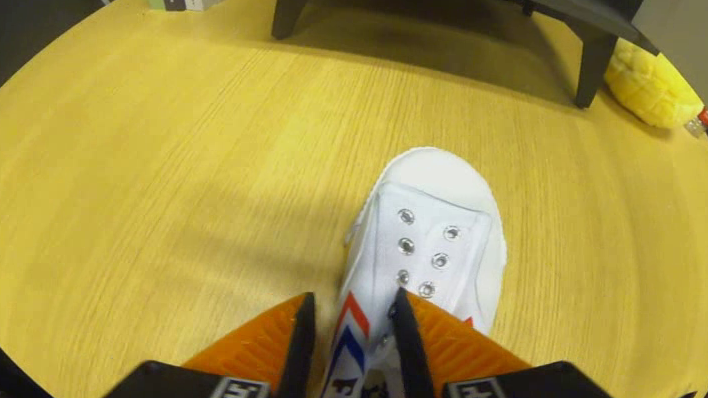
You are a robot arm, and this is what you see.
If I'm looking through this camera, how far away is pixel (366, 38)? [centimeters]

~28.4 cm.

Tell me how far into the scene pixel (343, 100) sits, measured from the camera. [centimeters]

~23.9 cm.

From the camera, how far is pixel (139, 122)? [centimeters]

~21.6 cm.

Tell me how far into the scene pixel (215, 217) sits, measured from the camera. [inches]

~7.4 in.

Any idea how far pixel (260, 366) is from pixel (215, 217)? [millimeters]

~120 mm.

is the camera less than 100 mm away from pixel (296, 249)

No.

